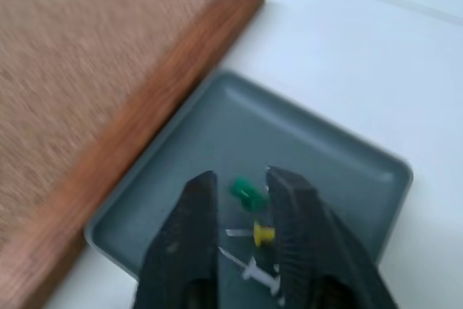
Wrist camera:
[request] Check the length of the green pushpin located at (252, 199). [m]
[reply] Around 0.016 m long.
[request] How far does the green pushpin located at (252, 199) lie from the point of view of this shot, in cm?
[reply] About 12.4 cm from the camera.
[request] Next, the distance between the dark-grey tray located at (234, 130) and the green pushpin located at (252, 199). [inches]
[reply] About 1.2 in, straight-line.
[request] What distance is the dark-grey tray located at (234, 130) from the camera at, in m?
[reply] That's 0.138 m.
